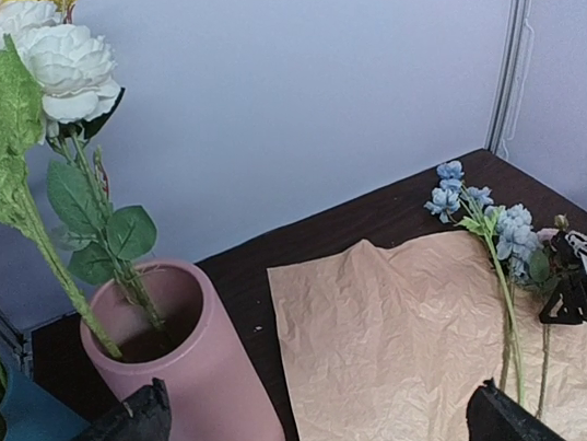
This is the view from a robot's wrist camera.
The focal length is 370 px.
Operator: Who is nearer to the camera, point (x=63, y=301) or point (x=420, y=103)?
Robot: point (x=63, y=301)
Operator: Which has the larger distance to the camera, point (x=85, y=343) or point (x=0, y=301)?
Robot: point (x=0, y=301)
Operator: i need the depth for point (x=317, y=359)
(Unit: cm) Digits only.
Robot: 44
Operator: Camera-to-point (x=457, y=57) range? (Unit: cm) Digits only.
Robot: 68
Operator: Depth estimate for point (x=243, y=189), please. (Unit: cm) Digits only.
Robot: 60
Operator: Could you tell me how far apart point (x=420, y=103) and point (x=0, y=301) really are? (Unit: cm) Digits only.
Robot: 86
